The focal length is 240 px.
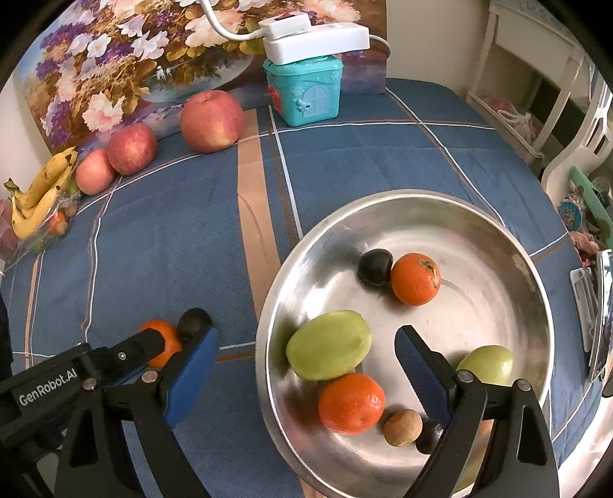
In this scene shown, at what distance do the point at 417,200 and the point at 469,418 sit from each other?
154 mm

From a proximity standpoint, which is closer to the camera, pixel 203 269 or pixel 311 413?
pixel 311 413

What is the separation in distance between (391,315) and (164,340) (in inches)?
6.22

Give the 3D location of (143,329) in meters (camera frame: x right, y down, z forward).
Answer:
(-0.115, 0.047, 0.134)

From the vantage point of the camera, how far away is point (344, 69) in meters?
0.251

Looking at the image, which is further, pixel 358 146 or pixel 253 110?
pixel 253 110

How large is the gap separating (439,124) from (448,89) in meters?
0.216

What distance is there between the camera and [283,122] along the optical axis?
0.260 m

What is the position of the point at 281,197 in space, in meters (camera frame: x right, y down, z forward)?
(-0.020, -0.056, 0.195)

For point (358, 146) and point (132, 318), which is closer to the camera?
point (132, 318)

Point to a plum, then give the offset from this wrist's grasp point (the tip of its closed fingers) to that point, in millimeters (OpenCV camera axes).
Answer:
(193, 321), offset (-78, 4, 16)

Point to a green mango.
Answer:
[329, 344]

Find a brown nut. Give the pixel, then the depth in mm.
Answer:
(402, 426), 109 mm

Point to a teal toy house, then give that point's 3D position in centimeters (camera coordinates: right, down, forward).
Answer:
[304,89], at (-0.1, -19.0, 20.7)

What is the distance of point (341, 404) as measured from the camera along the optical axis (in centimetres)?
10.9

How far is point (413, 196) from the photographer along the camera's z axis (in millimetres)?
161

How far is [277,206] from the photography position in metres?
0.191

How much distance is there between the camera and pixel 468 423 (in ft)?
0.145

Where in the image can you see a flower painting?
[134,57]

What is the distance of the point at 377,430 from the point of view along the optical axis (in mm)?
124

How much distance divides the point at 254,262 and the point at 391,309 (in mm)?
107

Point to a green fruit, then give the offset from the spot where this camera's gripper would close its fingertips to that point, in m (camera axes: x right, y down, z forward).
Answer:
[487, 363], offset (0.116, 0.028, -0.022)

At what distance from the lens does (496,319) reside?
145 millimetres
